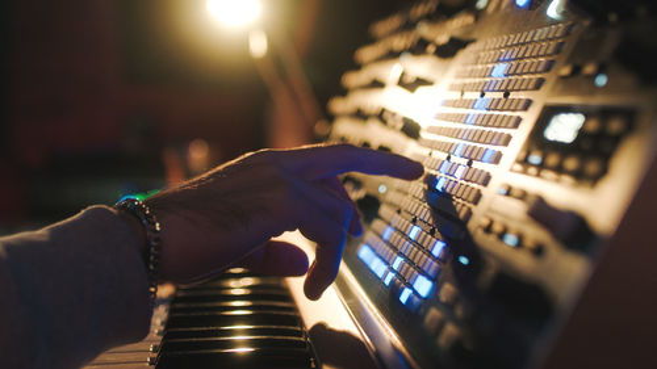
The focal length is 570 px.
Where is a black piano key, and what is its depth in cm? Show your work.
Position in the image: (231, 343)
Endpoints: (160, 346), (305, 340)
Apparent size = sqrt((305 - 160)^2 + (346 - 340)^2) = 145 px
Physical size ≈ 8.7 cm
Distance = focal length * physical size / apparent size = 570 * 8.7 / 145 = 34.2 cm
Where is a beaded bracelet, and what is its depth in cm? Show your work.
Position in the image: (150, 239)
Endpoints: (135, 198), (154, 305)
Apparent size = sqrt((154 - 135)^2 + (305 - 198)^2) = 109 px
Physical size ≈ 6.0 cm
Distance = focal length * physical size / apparent size = 570 * 6.0 / 109 = 31.4 cm
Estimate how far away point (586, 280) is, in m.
0.22
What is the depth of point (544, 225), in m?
0.24
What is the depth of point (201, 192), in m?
0.34
